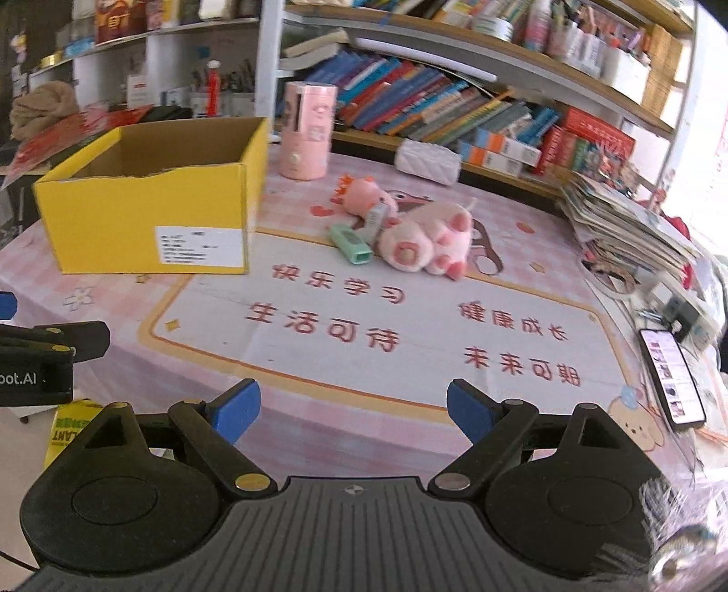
- measured depth of the surface at (397, 23): 20.8 in
- measured depth of the surface at (328, 34): 22.5 in
- measured depth of the surface at (481, 455): 2.6 in
